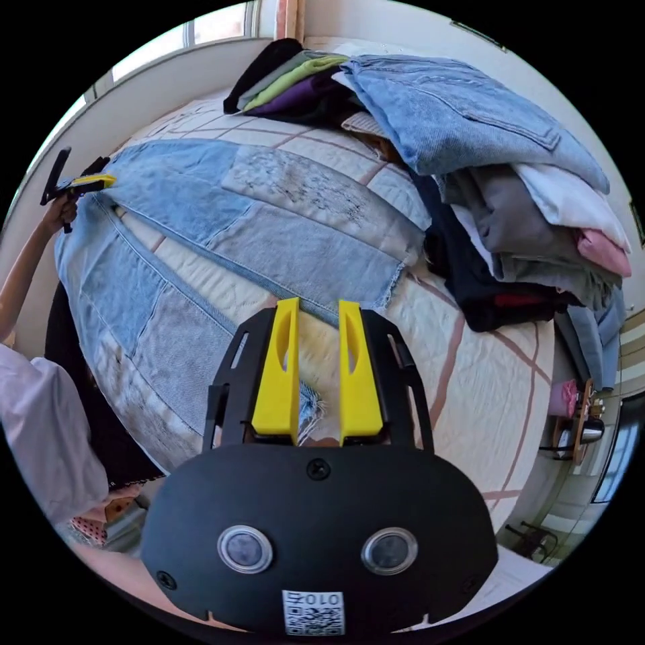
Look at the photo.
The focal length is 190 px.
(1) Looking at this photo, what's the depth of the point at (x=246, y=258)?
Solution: Close to 6.7 in.
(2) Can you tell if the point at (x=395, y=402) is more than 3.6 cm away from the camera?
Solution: yes
